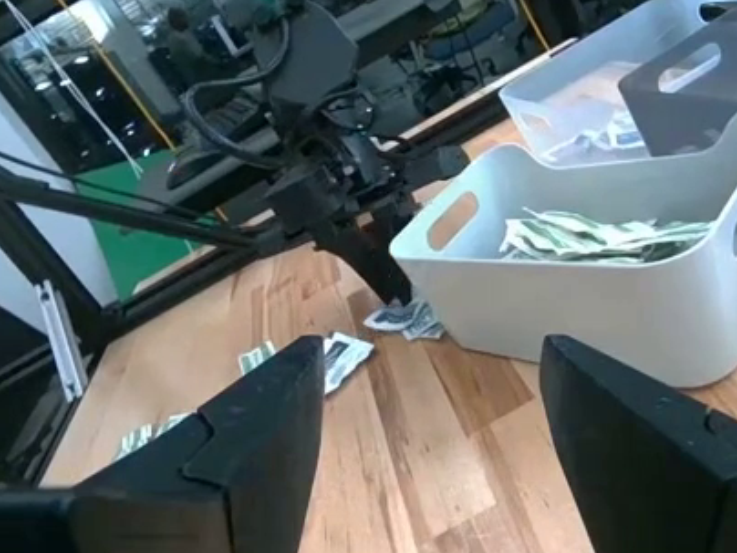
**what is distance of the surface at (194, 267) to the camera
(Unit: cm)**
about 81.2 cm

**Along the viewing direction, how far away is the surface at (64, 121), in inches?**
about 133.9 in

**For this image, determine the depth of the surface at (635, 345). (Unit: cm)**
about 27.7 cm

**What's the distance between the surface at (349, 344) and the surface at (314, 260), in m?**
about 0.209 m

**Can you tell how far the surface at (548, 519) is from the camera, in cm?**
about 26.2 cm

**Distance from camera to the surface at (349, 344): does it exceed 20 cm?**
yes

